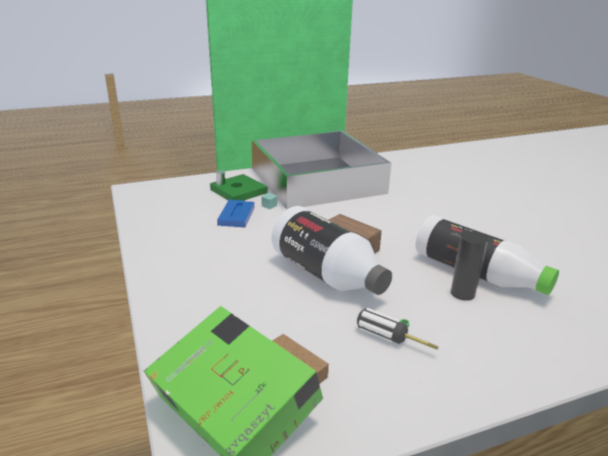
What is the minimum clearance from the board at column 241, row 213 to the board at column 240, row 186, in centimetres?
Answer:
0.7 cm
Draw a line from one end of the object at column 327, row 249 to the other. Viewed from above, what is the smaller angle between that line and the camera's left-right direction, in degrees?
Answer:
49 deg
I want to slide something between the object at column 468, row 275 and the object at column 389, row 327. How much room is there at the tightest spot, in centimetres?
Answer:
9.6 cm
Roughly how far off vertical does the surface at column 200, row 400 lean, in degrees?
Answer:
74 deg
